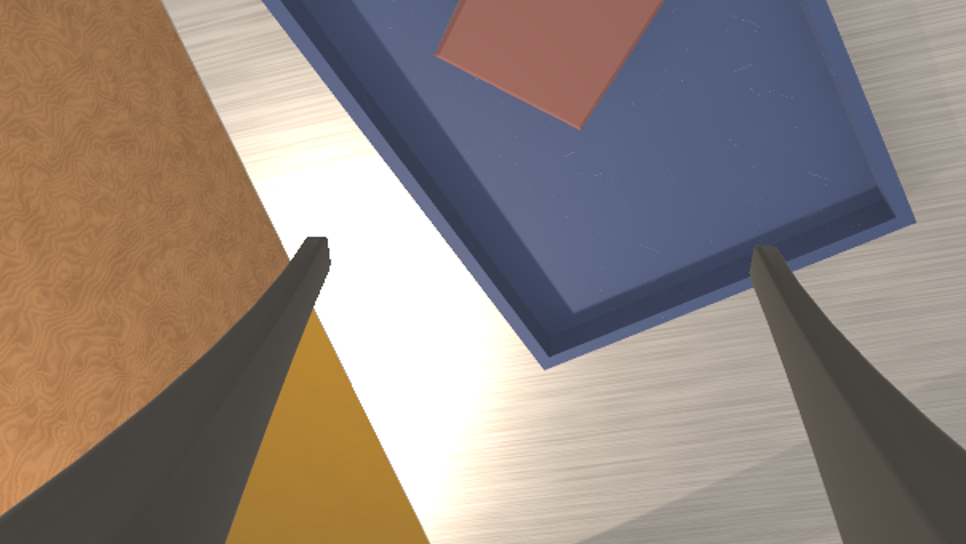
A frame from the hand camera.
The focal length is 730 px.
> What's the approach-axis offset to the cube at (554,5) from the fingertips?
4.1 in from the fingertips.
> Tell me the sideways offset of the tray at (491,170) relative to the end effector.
0.8 in left, more or less.
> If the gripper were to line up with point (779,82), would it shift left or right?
My answer: right.
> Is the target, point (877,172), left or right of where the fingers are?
The answer is right.
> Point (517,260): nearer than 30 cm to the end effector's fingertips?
Yes
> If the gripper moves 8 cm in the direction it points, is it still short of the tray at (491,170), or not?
Yes
